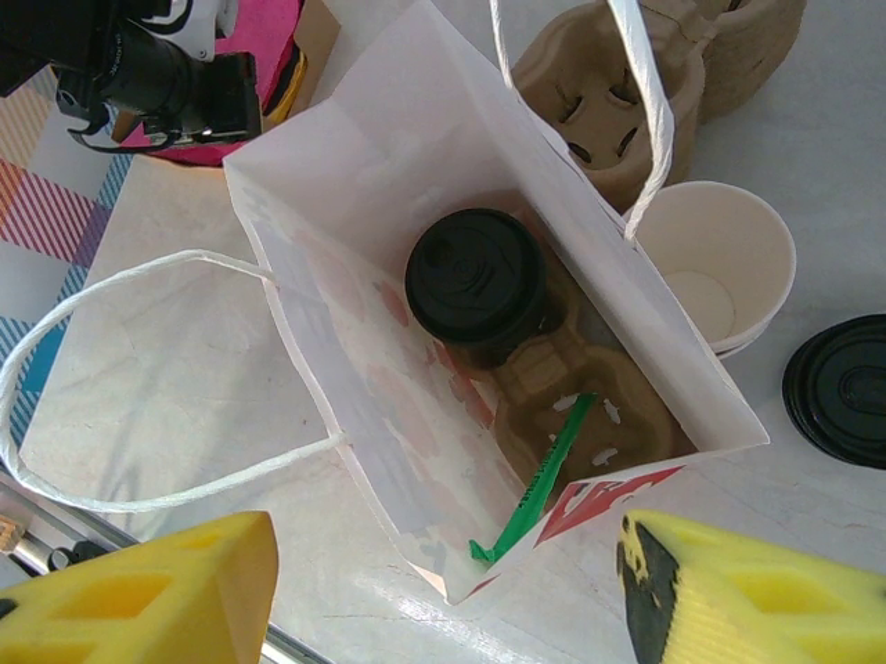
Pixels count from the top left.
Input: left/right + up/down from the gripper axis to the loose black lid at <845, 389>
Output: 24.9 cm to the right, then 10.4 cm down.
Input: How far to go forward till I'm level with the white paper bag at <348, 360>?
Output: 14.7 cm.
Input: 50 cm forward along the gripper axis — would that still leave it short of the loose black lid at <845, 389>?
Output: No.
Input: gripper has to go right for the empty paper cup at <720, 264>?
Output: Yes.
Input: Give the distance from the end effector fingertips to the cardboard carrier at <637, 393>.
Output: 30.1 cm.
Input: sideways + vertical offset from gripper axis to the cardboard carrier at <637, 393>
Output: 13.2 cm to the right, then 12.4 cm down.
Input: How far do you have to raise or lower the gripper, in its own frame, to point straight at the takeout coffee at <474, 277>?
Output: 4.0 cm down.
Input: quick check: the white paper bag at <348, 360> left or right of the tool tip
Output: Left.
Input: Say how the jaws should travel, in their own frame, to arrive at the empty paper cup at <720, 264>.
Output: 17.1 cm to the right, then 3.6 cm down, then 24.9 cm forward.
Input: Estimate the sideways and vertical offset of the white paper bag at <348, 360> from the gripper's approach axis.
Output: 4.2 cm to the left, then 4.6 cm down.
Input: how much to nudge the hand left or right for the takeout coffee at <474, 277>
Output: 2.0 cm to the right.
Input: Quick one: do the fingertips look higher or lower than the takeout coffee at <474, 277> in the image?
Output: Lower.
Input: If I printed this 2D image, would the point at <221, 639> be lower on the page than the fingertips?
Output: Yes.
